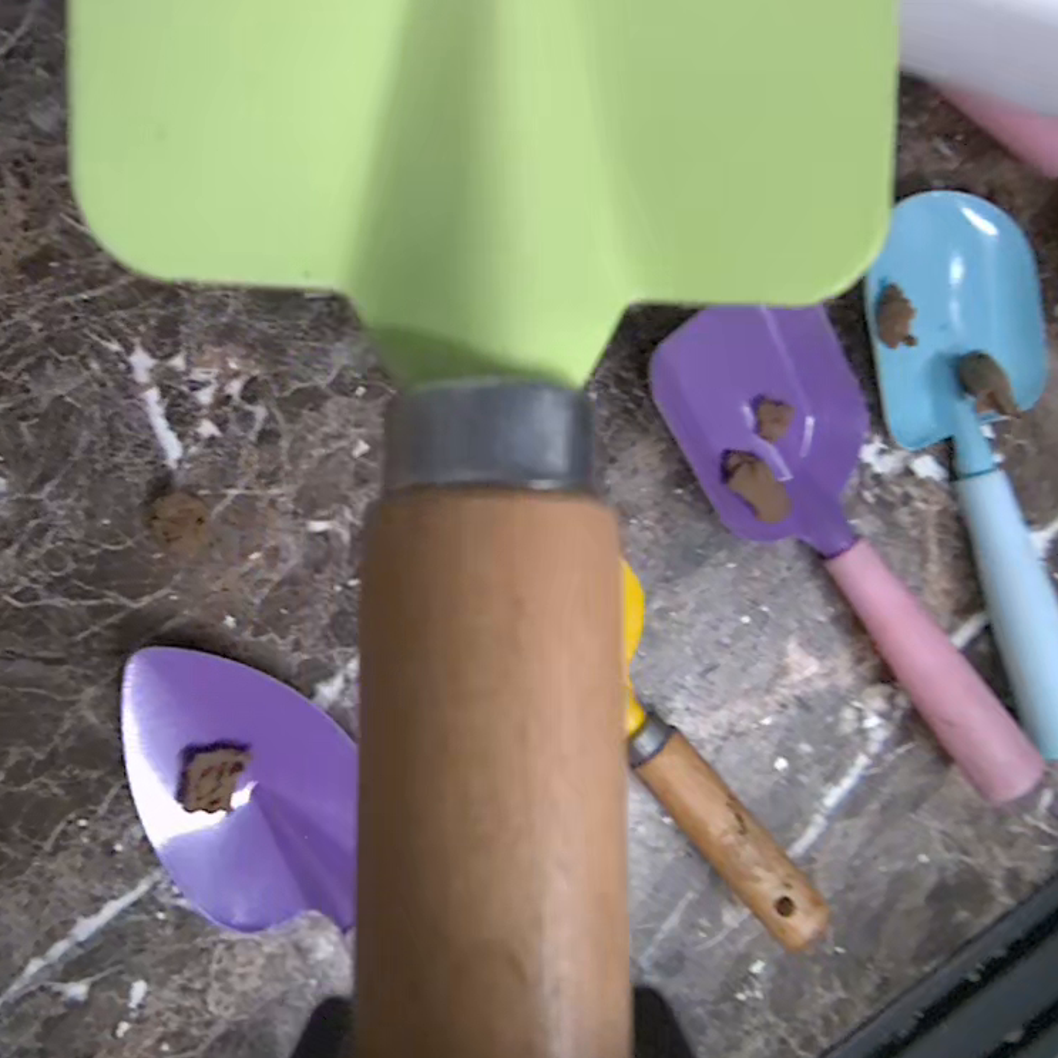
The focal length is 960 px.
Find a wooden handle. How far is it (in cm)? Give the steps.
Pixel: (497, 1004)
Endpoints: (358, 929), (627, 929)
Size in pixels = 627 - 358 = 269 px
Actual size: about 2.0 cm
Distance = focal length * actual size / size in pixels = 960 * 2.0 / 269 = 7.1 cm
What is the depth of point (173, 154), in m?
0.083
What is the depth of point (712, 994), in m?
0.357
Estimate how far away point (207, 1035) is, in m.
0.326
